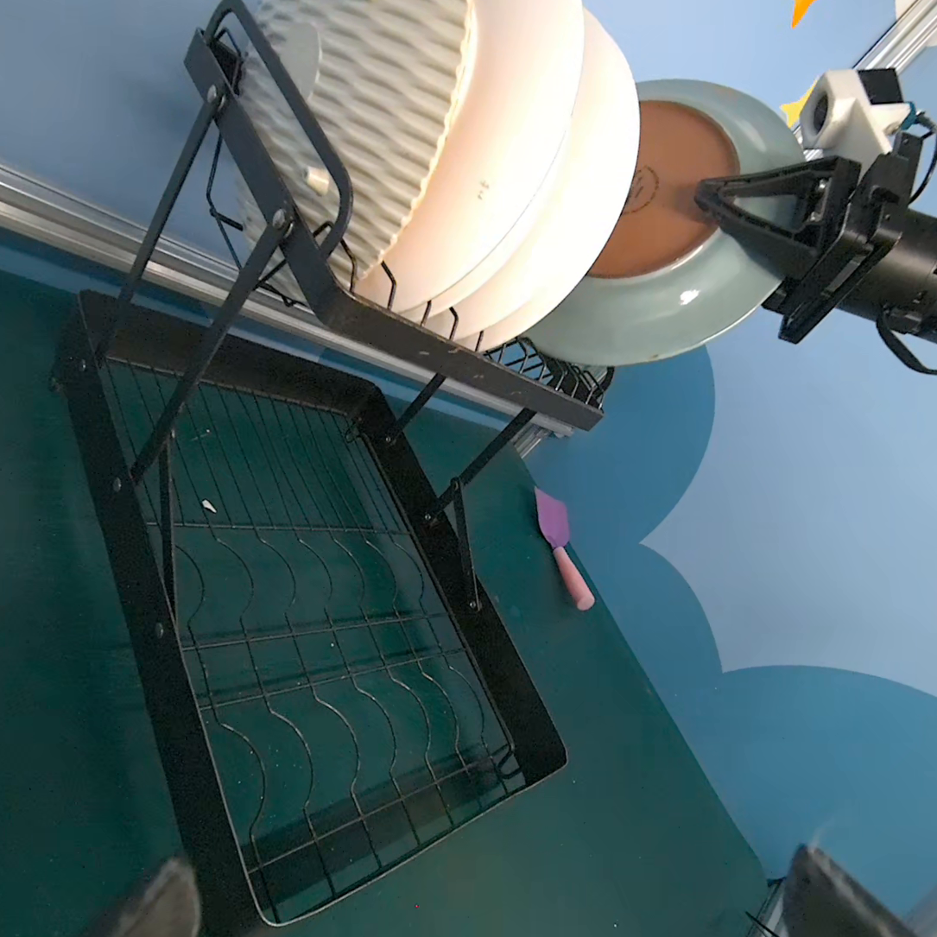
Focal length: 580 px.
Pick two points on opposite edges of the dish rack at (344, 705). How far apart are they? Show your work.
Physical size ≈ 35.4 cm
Opposite edges: (96, 512), (610, 377)
Apparent size = √((610 - 96)² + (512 - 377)²) = 531 px
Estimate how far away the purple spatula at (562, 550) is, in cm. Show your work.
Physical size ≈ 17.7 cm
Opposite edges: (545, 493), (581, 609)
Apparent size = √((581 - 545)² + (609 - 493)²) = 121 px
Depth = focal length · physical size / apparent size = 580 · 17.7 / 121 = 84.8 cm
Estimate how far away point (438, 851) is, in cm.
41.9
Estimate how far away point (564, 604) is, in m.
0.76
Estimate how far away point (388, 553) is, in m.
0.56
